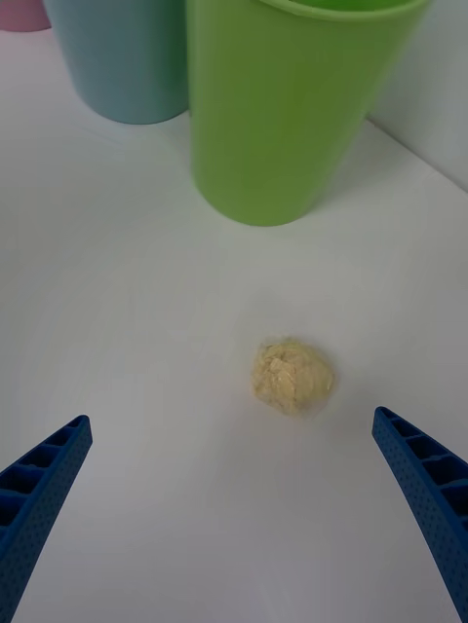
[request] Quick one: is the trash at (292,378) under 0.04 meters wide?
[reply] no
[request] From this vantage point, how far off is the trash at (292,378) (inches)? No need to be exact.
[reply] 12 inches
